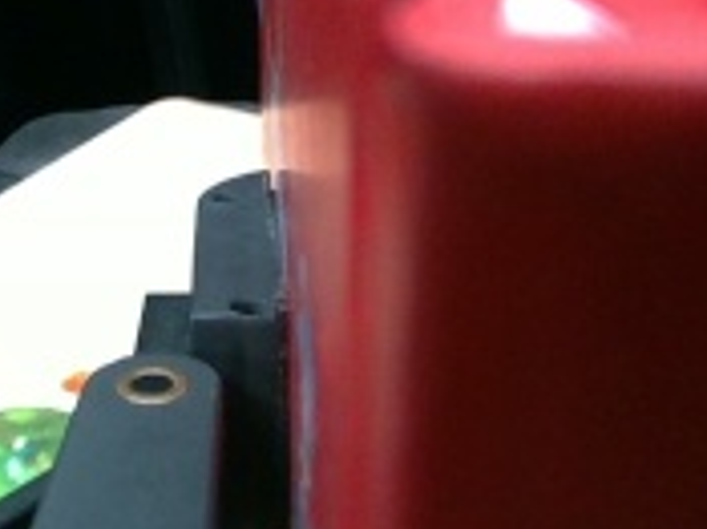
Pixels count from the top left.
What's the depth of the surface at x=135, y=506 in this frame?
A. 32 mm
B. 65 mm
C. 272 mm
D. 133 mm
B

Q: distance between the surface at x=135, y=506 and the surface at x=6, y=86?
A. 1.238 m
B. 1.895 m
B

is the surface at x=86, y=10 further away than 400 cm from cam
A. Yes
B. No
B

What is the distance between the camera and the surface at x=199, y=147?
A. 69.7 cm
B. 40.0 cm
A

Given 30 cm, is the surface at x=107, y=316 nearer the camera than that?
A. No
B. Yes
A

